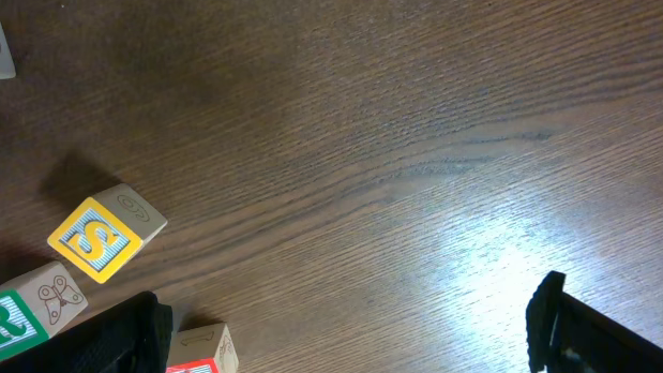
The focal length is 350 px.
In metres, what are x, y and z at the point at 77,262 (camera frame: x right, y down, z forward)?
(-0.115, 0.034, 0.155)

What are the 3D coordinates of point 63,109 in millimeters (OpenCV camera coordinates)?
(-132, -38, 170)

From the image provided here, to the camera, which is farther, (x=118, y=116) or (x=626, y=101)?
(x=626, y=101)

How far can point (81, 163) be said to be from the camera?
0.18 m

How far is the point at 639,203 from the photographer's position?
0.685ft

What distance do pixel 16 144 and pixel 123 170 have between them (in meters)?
0.05

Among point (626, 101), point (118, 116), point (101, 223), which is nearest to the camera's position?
point (101, 223)

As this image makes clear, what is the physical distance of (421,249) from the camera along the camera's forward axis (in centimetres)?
20.2

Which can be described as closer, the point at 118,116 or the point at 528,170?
the point at 118,116

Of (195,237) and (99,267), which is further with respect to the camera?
(195,237)

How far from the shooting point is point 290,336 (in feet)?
0.68

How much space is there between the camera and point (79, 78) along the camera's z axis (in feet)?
0.55

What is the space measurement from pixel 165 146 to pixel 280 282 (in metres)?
0.10

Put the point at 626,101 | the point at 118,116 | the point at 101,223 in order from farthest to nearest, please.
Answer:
the point at 626,101, the point at 118,116, the point at 101,223

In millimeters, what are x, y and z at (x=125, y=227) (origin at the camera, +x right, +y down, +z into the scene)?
(-91, 18, 153)

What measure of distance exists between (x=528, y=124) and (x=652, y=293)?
14.6 cm

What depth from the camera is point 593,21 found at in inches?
7.22

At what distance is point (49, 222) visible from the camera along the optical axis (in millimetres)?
181

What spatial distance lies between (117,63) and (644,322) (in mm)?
350

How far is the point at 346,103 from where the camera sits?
0.595 ft

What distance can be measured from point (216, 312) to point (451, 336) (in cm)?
14.4

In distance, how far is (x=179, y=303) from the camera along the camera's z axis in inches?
7.74

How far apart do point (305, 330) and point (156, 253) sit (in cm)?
9.6
